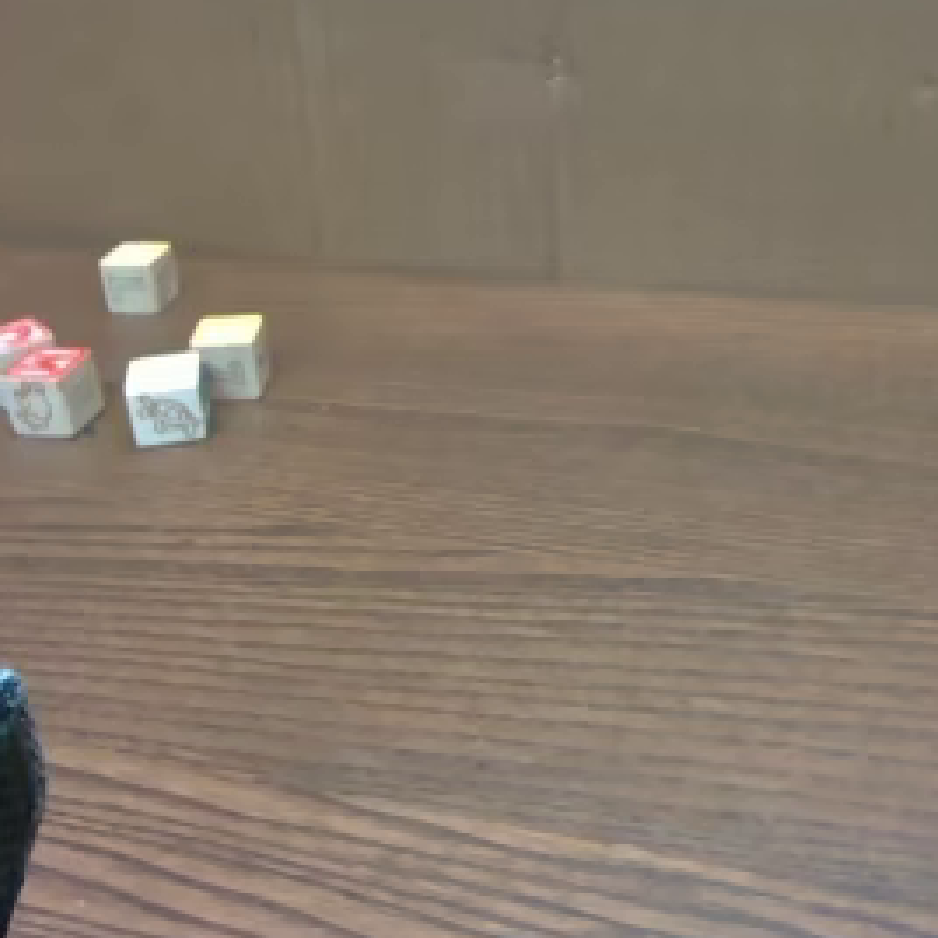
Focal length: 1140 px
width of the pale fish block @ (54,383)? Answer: 1.4 inches
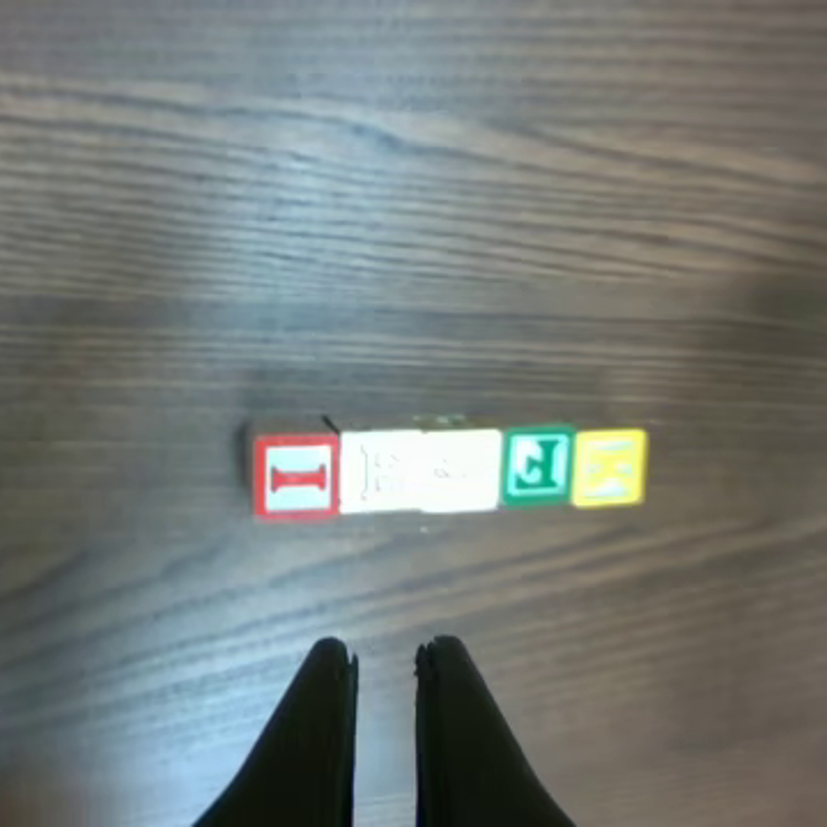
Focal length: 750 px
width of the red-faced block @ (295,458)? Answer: 1.1 inches
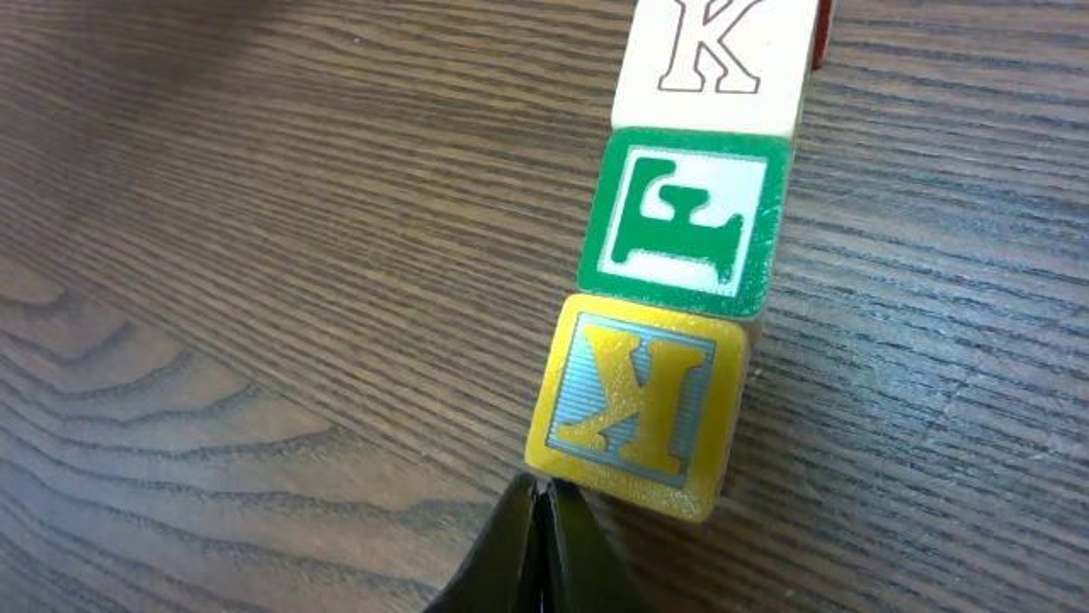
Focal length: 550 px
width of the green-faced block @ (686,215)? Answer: 1.1 inches
